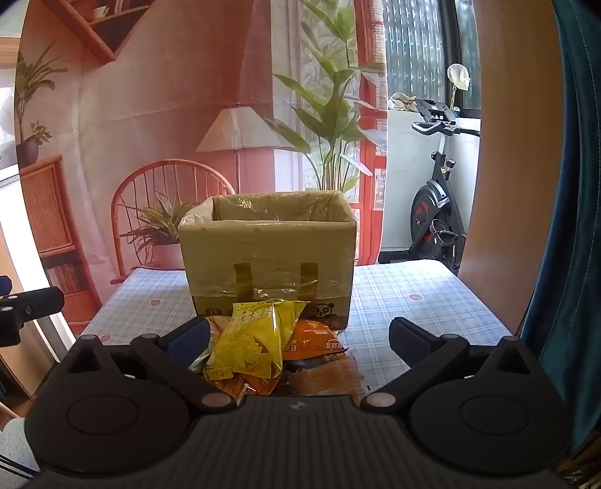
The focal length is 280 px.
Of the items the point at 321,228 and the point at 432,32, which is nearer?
the point at 321,228

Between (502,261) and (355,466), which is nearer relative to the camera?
(355,466)

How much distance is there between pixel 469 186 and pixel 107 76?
1.77 m

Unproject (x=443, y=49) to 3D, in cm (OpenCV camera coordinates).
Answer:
(110.6, -151.1, 149.1)

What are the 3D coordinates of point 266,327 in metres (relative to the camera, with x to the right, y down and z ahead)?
(-0.037, 0.096, 0.340)

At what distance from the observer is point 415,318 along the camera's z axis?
0.53 m

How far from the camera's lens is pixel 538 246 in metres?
0.39

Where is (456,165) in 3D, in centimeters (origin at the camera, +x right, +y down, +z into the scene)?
(91.5, -48.4, 137.4)

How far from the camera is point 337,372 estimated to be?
0.35m

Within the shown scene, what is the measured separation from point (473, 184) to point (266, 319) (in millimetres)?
1589

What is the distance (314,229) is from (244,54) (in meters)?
0.58

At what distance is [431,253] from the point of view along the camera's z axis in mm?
1517

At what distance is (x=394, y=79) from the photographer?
5.595 feet

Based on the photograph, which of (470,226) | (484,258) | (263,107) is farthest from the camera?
(263,107)

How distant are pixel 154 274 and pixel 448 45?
2307 millimetres

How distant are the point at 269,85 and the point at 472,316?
0.78 metres

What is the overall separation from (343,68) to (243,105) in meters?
0.33

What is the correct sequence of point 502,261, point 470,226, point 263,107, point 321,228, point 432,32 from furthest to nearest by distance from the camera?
point 432,32
point 263,107
point 470,226
point 502,261
point 321,228

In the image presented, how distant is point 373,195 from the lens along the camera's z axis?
3.026ft

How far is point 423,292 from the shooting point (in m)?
0.61

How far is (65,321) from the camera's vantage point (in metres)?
0.76

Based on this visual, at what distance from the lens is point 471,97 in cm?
143.6

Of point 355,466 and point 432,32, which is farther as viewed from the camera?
point 432,32
